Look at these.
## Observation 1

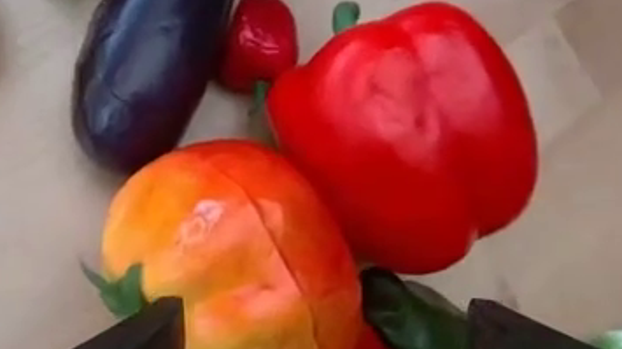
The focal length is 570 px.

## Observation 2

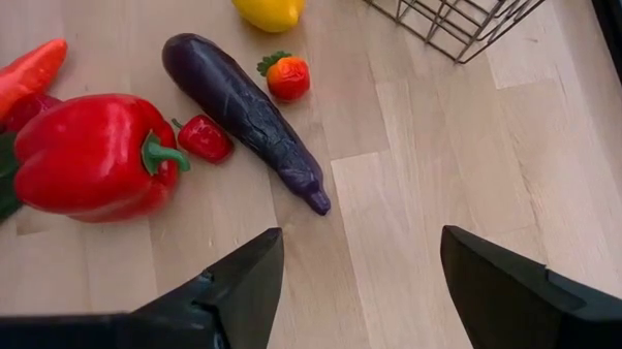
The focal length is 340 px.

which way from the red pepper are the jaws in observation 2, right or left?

right

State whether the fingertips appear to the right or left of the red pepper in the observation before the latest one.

left

